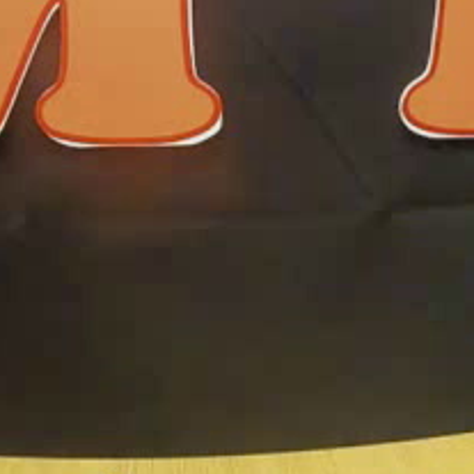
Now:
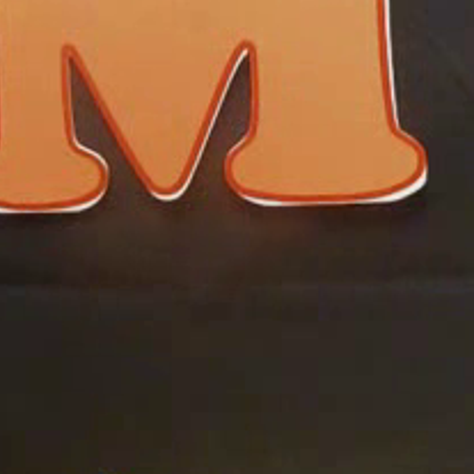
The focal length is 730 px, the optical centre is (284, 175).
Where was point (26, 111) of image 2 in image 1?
out of view
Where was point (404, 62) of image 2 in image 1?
[204, 18]
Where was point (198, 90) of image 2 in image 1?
[12, 40]
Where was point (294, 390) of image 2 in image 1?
[102, 323]
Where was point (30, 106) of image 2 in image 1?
out of view
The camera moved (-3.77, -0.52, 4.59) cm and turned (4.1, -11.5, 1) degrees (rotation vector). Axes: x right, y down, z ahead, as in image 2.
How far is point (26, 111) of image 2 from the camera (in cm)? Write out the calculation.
Match in image 1: out of view, so can't triangulate
Estimated depth ≈ 51.3 cm
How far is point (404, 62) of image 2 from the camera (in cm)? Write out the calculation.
Match in image 1: (204, 18)
Lens distortion: too large to triangulate
Estimated depth ≈ 49.7 cm
